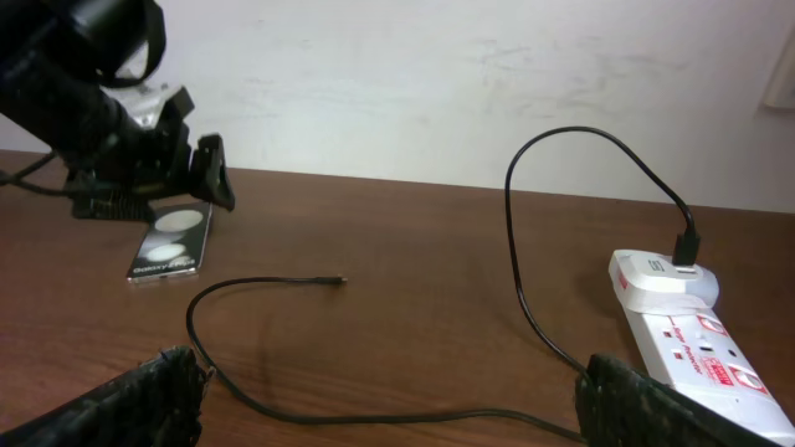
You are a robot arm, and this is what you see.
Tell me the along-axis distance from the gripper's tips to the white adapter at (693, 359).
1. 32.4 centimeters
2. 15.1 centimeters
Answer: 2.
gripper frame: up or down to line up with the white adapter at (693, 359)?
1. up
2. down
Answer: 2.
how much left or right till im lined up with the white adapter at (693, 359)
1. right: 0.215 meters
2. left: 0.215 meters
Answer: 1.
